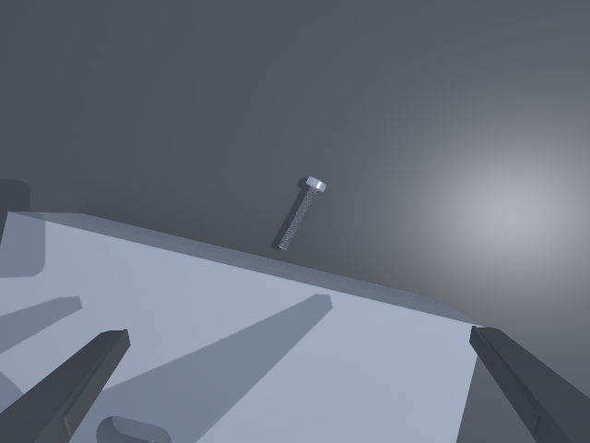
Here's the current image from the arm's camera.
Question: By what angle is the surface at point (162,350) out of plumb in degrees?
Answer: 90

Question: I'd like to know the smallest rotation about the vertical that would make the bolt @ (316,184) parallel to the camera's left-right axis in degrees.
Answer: 62

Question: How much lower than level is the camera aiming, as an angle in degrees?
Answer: 89

